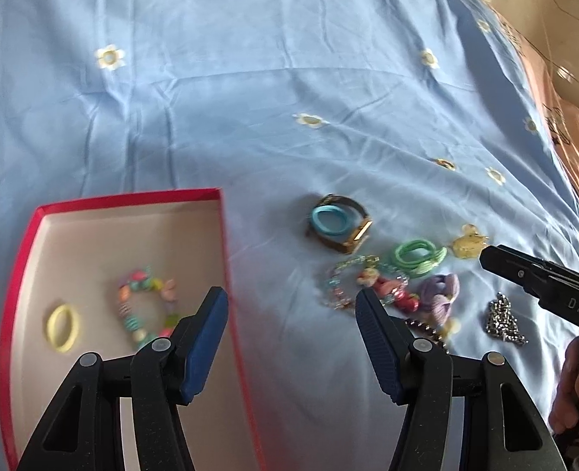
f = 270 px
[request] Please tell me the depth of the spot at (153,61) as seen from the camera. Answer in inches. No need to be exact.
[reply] 12
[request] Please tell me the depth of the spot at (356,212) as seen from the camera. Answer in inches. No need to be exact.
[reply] 10
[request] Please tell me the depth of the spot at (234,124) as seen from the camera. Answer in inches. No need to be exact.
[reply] 13
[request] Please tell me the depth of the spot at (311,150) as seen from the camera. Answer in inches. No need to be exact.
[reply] 12
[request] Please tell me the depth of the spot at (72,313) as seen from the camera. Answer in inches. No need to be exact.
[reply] 6
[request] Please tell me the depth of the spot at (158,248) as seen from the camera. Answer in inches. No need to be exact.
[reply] 8
